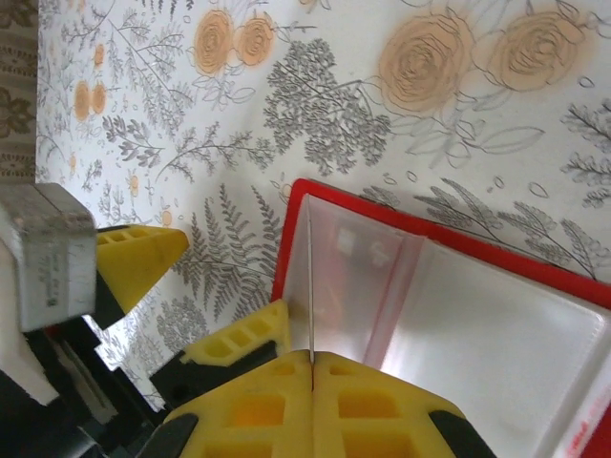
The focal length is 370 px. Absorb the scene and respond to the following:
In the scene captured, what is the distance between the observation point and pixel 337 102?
18.1cm

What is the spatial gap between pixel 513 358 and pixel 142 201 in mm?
282

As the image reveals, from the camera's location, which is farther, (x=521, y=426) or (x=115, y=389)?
(x=115, y=389)

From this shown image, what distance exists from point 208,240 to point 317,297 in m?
0.098

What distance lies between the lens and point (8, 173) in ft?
1.728

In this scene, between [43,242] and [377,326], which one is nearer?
[43,242]

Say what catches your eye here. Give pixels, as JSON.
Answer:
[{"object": "edge-on credit card", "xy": [310, 287]}]

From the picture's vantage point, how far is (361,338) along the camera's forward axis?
179 mm

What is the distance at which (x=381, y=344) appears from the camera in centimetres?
17.3

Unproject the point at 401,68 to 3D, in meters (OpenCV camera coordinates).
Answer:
(0.040, -0.069, 0.160)

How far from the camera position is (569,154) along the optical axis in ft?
0.406

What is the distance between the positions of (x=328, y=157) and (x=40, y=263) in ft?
0.417

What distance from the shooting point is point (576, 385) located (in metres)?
0.126

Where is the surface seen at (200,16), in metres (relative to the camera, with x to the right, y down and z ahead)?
(-0.071, -0.141, 0.245)

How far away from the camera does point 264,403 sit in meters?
0.071

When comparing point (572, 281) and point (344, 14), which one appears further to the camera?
point (344, 14)

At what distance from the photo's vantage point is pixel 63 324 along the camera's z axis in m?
0.162

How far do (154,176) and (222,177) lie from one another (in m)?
0.086
